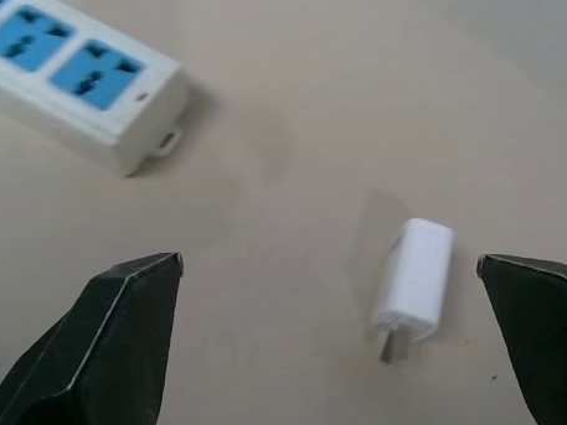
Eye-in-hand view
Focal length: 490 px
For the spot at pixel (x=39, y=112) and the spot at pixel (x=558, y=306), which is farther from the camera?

The spot at pixel (x=39, y=112)

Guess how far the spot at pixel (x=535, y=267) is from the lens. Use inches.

Approx. 3.3 in

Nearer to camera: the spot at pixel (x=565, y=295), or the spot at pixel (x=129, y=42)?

The spot at pixel (x=565, y=295)

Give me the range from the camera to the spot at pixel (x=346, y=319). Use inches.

Approx. 9.2 in

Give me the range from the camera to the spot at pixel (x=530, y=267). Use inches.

Approx. 3.3 in

